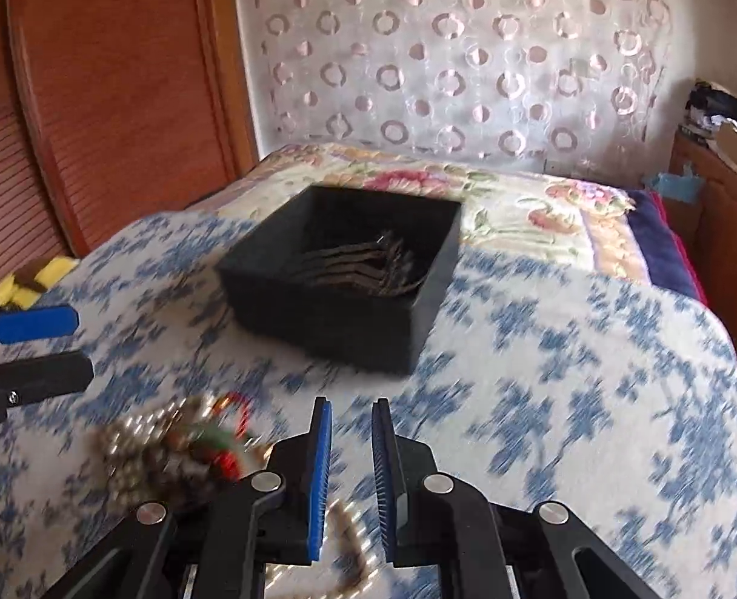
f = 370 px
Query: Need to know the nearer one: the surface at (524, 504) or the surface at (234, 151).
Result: The surface at (524, 504)
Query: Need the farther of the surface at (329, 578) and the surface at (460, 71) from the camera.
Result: The surface at (460, 71)
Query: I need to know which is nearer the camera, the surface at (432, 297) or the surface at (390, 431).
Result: The surface at (390, 431)
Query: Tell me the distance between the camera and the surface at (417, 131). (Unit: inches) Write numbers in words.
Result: Seventy-six inches
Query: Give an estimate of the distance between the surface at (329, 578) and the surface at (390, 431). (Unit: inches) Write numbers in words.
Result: Four inches
